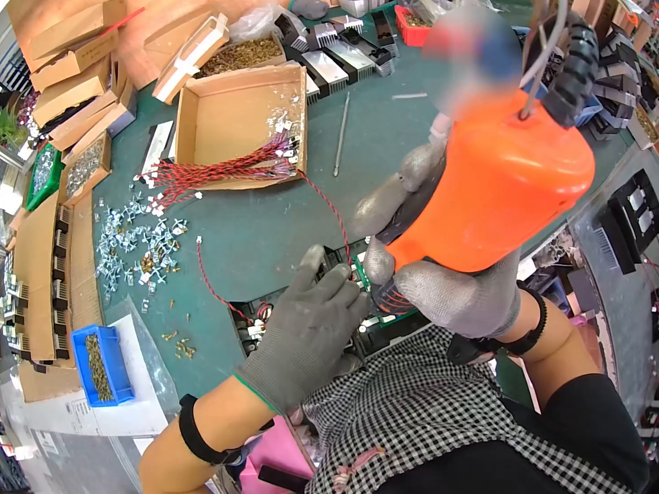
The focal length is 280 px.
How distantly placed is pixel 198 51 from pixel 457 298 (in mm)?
596

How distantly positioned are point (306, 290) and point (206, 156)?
0.312 m

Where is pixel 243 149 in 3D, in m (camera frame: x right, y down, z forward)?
(-0.138, -0.157, 0.407)

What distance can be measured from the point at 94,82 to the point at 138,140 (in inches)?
7.58

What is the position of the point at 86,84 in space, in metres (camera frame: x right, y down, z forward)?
(-0.520, -0.347, 0.333)

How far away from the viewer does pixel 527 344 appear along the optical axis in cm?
19.9

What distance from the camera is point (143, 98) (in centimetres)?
55.0

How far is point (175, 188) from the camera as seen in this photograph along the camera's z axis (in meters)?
0.387

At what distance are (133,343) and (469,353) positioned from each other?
1.651 feet

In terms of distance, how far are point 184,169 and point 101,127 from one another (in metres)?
0.399

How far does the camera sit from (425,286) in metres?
0.108

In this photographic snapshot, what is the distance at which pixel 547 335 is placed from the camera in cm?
20.1

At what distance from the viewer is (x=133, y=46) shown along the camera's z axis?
46.1cm

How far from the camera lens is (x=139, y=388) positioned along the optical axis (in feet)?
1.133

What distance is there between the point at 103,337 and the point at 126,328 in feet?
0.181

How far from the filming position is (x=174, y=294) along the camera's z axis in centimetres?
38.9

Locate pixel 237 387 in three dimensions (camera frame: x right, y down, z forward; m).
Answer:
(-0.074, 0.117, 0.197)

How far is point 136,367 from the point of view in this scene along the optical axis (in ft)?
1.169
